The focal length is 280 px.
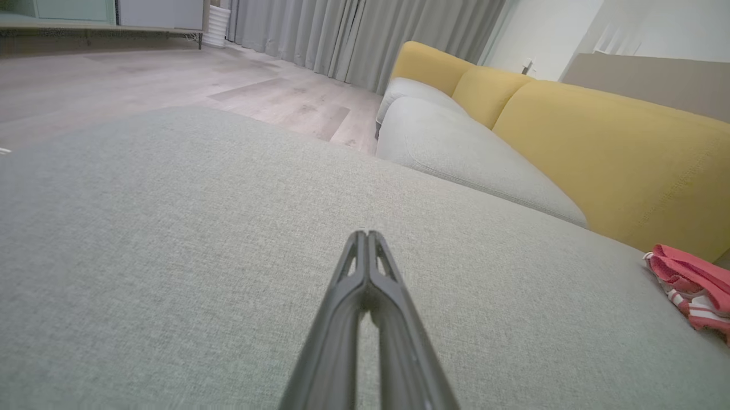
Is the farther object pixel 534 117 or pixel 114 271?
pixel 534 117

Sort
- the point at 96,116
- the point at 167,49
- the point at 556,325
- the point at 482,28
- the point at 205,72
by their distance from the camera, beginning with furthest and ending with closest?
the point at 482,28, the point at 167,49, the point at 205,72, the point at 96,116, the point at 556,325

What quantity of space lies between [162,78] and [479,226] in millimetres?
1939

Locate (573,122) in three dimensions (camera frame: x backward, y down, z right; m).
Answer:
(-0.978, -0.340, 0.753)

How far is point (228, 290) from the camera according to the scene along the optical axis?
0.589 ft

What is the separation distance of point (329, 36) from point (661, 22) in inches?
116.31

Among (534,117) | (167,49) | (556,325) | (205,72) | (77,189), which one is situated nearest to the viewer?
(77,189)

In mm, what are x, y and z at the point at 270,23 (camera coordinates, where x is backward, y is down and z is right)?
(-3217, -2281, -1107)

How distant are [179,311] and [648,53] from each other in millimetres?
2211

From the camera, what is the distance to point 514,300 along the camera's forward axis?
25.1 cm

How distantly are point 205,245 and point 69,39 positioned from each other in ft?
8.12

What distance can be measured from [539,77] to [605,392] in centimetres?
222.9

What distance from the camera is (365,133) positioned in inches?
75.24

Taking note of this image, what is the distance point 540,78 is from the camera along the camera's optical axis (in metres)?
1.83

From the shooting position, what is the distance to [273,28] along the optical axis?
3.24 meters

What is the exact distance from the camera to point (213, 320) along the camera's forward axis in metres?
0.16

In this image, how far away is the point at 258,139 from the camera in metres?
0.38

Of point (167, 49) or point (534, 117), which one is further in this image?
point (167, 49)

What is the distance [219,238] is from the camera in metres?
0.21

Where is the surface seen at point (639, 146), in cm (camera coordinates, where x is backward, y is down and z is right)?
(-70.2, -18.5, 72.7)

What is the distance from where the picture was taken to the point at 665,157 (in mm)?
632

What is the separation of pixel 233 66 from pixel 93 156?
8.263 feet

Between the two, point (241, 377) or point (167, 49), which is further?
point (167, 49)
